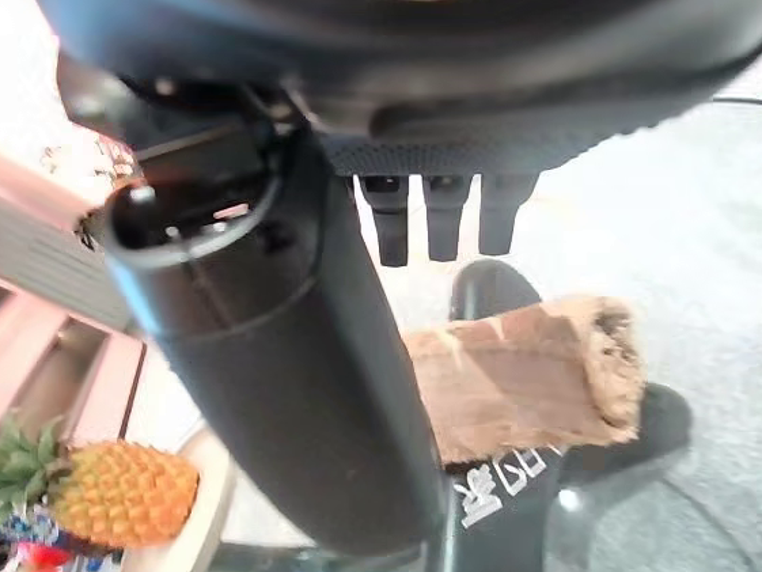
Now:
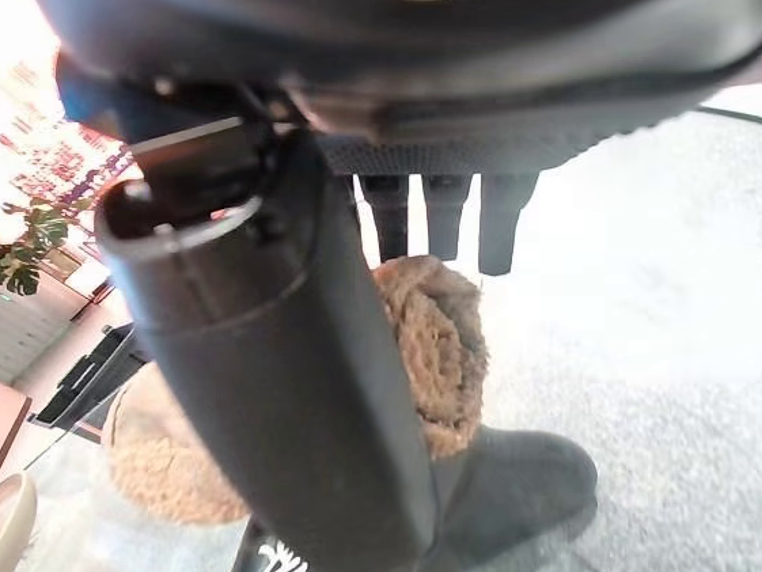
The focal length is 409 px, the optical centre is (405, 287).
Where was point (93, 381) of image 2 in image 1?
hidden
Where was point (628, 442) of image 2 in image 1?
[723, 386]
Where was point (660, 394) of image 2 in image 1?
[759, 341]
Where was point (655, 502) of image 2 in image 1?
[750, 439]
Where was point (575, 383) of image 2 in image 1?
[667, 330]
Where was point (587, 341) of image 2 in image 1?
[680, 288]
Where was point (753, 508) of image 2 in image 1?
out of view
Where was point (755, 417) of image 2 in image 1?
out of view
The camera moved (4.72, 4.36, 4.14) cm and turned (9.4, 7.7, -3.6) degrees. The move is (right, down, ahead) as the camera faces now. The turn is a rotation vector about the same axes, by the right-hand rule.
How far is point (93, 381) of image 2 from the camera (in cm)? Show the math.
Same point in image 1: hidden, so can't triangulate
Depth by eye ≈ 82.9 cm
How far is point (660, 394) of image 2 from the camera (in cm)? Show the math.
Same point in image 1: (759, 341)
Lens distortion: small
Without the rotation = (759, 341) rotated by (-9.4, -7.7, 3.6) degrees = (678, 422)
Disparity in y = 422 - 394 = 28 px
Pixels from centre = 422 - 287 = 135 px
Depth = (focal length × move down - pixels from centre × move ahead) / disparity = (409 × 4.36 - 135 × 4.14) / 28 = (1783.24 - 558.9) / 28 = 1224.34 / 28 = 43.7 cm
